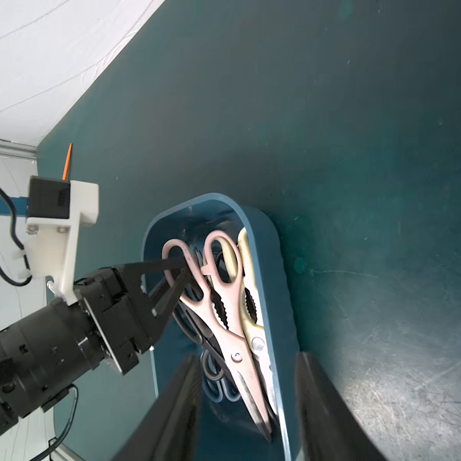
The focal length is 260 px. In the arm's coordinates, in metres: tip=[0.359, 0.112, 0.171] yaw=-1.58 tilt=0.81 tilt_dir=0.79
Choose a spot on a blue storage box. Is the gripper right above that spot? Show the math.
Blue storage box: pixel (229, 437)
Spot straight below the gripper: (238, 374)
Offset right in the picture ≈ -0.124 m
Offset up in the picture ≈ -0.150 m
Picture right, in the arm's axes = (cos(yaw), sin(yaw)) = (cos(-1.58), sin(-1.58)) = (-0.009, -1.000)
Picture up, in the arm's axes = (-sin(yaw), cos(yaw)) = (1.000, -0.009)
Move = offset right × picture right + offset up × picture up = -0.124 × (-0.009, -1.000) + (-0.150) × (1.000, -0.009) = (-0.149, 0.125) m
Target = tip + move = (0.359, 0.112) + (-0.149, 0.125) = (0.210, 0.237) m
Length of the move = √((-0.149)² + 0.125²) = 0.194 m
Lined up (within 0.02 m)? 0.194 ≥ 0.02, so no
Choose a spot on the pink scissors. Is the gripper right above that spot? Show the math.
Pink scissors: pixel (231, 340)
Spot straight below the gripper: (238, 374)
Offset right in the picture ≈ -0.105 m
Offset up in the picture ≈ -0.044 m (measured in the arm's xy plane; from this camera angle, the point appears above the landing spot)
Picture right, in the arm's axes = (cos(yaw), sin(yaw)) = (cos(-1.58), sin(-1.58)) = (-0.009, -1.000)
Picture up, in the arm's axes = (-sin(yaw), cos(yaw)) = (1.000, -0.009)
Move = offset right × picture right + offset up × picture up = -0.105 × (-0.009, -1.000) + (-0.044) × (1.000, -0.009) = (-0.043, 0.105) m
Target = tip + move = (0.359, 0.112) + (-0.043, 0.105) = (0.316, 0.217) m
Length of the move = √((-0.043)² + 0.105²) = 0.113 m
Lined up (within 0.02 m)? 0.113 ≥ 0.02, so no
